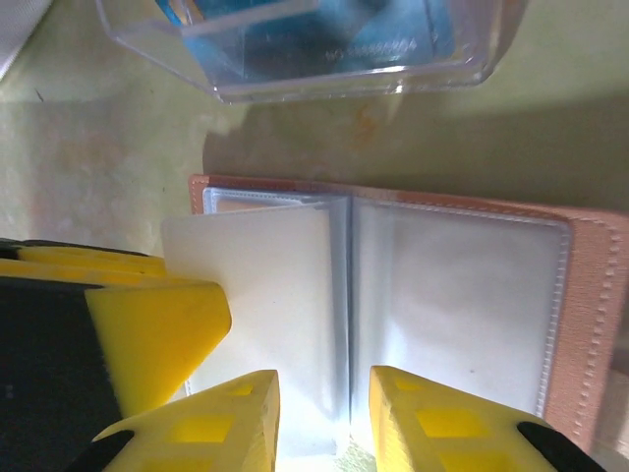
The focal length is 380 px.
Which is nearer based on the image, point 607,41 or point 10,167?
point 607,41

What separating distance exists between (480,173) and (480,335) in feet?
0.15

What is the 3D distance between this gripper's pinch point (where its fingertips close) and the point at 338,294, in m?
0.04

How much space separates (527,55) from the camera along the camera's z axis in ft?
0.31

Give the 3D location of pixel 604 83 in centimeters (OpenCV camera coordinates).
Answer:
(6.7, -3.6, 8.8)

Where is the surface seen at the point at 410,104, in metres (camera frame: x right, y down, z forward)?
(0.028, -0.040, 0.115)

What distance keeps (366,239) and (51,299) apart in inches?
3.28

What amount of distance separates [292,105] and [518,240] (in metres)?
0.09

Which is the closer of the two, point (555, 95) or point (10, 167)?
point (555, 95)

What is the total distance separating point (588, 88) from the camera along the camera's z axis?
3.54 inches

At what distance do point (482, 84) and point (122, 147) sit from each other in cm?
18.5

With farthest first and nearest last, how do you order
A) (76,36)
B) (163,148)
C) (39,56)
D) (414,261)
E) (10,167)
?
(10,167)
(39,56)
(76,36)
(163,148)
(414,261)

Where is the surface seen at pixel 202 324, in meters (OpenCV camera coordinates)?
(-0.032, 0.025, 0.107)

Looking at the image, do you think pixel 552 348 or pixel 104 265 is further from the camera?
pixel 104 265

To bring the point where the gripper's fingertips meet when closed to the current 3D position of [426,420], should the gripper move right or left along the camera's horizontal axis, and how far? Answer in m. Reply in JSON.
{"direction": "right", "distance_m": 0.018}

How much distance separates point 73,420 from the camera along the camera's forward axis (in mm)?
82

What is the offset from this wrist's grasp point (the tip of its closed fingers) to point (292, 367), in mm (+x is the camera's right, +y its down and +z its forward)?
(-11, 10, 42)

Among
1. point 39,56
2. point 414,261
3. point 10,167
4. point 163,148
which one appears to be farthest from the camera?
point 10,167

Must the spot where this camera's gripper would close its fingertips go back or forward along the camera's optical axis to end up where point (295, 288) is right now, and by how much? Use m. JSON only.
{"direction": "forward", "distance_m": 0.033}

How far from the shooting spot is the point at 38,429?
80 mm

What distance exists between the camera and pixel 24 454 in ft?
0.26

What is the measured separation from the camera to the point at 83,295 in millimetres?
80

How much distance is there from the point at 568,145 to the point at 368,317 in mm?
75

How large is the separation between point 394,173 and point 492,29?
4.6 centimetres

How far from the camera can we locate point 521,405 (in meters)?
0.11

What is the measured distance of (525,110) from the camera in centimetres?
9.8

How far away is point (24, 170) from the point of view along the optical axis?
0.969ft
